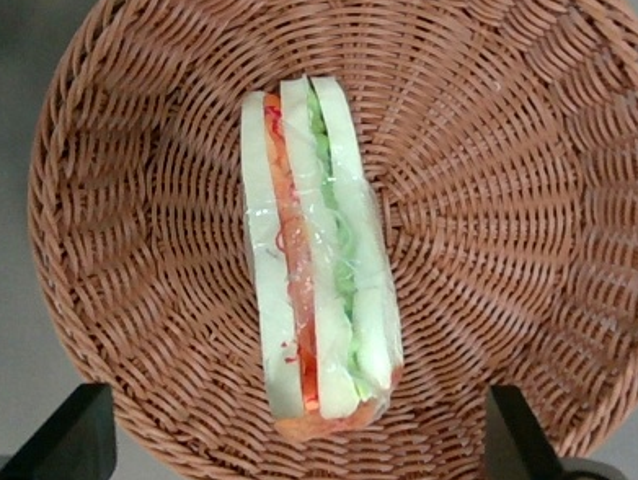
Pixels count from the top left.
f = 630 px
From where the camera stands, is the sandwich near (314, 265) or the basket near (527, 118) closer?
The sandwich, I think.
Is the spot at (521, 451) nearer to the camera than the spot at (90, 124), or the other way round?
Should be the spot at (521, 451).
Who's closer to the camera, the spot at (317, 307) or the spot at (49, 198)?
Closer: the spot at (317, 307)
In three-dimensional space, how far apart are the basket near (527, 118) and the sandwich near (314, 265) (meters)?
Around 0.131 metres.
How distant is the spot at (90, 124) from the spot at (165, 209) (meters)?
It's about 0.059 metres.
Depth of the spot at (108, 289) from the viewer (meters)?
I'd estimate 0.315 metres.
